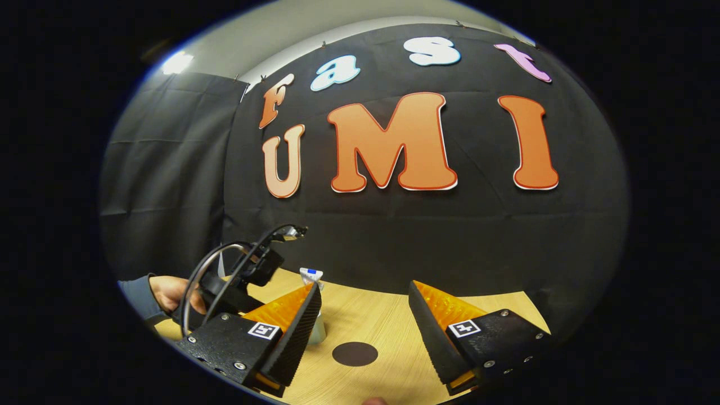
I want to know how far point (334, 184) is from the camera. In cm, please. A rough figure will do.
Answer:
56 centimetres or so.
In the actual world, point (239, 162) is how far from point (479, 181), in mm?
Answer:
1059 millimetres
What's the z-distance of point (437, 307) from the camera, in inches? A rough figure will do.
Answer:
That's 4 inches.
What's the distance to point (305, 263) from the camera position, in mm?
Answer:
Looks like 676 millimetres.
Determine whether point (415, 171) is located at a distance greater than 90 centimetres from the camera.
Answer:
no
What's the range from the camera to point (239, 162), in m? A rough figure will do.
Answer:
Somewhere near 0.79 metres.
